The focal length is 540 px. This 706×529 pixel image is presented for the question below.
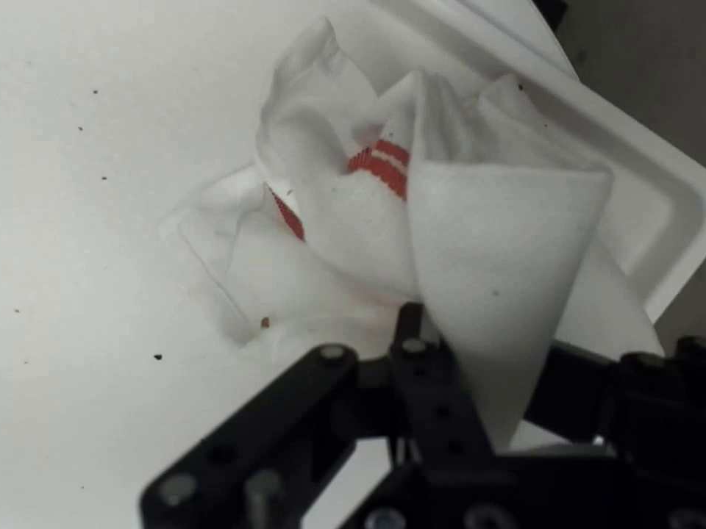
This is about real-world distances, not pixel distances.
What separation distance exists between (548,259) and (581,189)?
0.02 metres

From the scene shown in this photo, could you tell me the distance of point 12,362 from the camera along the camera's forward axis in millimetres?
326

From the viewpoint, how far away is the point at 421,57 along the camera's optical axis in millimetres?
299

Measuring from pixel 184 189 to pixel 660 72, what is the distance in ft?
3.51

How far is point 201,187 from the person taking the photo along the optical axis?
30.7 centimetres

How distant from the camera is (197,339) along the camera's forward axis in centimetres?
32.9

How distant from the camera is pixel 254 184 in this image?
299mm

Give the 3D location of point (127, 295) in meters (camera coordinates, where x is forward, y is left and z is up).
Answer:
(0.320, 0.134, -0.019)

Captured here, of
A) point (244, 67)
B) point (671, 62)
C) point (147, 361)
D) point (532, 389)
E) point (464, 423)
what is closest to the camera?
point (464, 423)

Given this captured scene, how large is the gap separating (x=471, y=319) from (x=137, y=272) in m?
0.24

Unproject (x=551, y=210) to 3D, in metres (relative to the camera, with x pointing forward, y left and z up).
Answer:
(0.134, -0.049, 0.013)

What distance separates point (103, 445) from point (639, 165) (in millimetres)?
368

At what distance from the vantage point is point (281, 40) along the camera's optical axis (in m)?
0.29

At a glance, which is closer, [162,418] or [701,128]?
[162,418]

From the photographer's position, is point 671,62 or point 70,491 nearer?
point 70,491

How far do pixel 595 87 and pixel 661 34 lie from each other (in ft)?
0.50

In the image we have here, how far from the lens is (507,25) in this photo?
301mm

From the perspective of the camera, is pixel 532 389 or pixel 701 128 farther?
pixel 701 128

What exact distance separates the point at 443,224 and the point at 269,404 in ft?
0.20

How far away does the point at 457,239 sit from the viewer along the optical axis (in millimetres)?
137

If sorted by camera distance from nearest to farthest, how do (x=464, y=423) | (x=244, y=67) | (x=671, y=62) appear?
(x=464, y=423) < (x=244, y=67) < (x=671, y=62)

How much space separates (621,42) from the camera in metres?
1.04

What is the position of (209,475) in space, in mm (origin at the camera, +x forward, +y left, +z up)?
(89, 24, -35)
